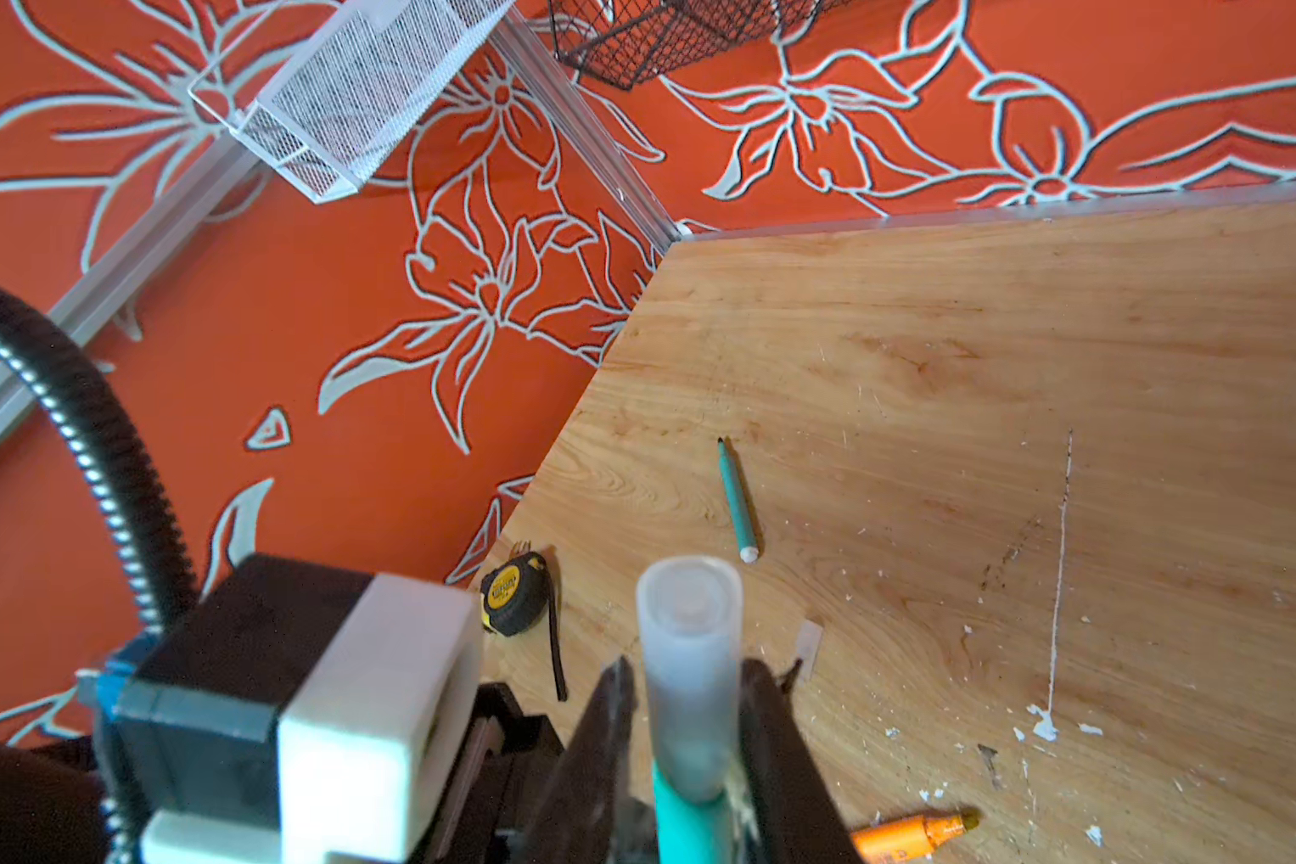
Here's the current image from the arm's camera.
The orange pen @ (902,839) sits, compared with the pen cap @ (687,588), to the right in the photo.
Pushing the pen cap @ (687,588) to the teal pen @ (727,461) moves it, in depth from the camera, farther
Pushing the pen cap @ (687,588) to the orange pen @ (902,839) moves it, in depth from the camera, farther
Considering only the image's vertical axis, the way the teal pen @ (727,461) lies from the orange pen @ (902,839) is up.
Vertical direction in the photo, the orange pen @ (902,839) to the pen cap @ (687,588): up.
